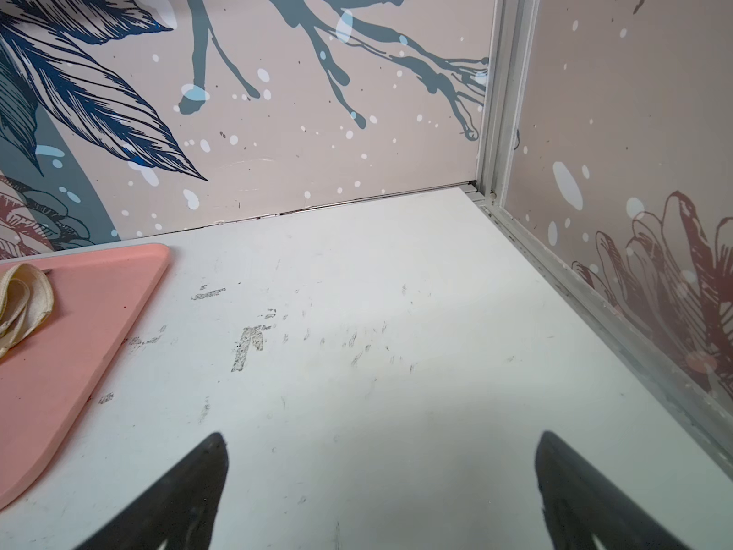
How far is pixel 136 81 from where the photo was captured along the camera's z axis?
38.1 cm

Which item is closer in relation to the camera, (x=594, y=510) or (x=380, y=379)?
(x=594, y=510)

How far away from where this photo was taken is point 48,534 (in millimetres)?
183

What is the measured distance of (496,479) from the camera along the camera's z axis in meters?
0.177

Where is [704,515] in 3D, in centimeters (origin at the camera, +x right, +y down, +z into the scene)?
(17.8, 11.8, 15.4)

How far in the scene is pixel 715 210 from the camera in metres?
0.213

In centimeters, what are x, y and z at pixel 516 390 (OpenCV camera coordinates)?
(10.8, 7.7, 21.5)

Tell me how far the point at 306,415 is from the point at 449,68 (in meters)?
0.437

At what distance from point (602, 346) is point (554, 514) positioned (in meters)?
0.202

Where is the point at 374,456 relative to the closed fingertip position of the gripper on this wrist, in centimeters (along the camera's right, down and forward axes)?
(0.1, 5.6, 9.8)

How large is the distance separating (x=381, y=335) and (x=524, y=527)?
0.148m

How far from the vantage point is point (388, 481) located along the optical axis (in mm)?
183

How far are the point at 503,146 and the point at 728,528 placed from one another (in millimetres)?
428

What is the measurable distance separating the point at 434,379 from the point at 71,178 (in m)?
0.518

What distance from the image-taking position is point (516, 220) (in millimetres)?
471

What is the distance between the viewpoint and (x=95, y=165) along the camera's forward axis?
0.421m

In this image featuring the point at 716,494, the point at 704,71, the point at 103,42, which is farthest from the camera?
the point at 103,42

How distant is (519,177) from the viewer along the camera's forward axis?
1.461 ft

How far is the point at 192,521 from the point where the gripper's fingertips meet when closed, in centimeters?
5.3

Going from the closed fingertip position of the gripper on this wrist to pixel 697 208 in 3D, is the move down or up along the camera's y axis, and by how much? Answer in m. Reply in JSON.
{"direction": "up", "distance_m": 0.097}

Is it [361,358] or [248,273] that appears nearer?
[361,358]

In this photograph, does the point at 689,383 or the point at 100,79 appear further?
the point at 100,79

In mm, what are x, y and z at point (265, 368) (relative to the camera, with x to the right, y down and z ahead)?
(-80, 70, 252)

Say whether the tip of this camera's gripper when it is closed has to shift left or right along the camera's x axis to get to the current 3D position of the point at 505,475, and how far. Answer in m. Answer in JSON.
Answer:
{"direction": "right", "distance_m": 0.077}

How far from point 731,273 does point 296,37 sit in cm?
47.3

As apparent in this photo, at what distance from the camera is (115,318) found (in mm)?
305

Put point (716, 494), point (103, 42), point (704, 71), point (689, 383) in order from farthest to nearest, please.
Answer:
point (103, 42) > point (689, 383) > point (704, 71) > point (716, 494)
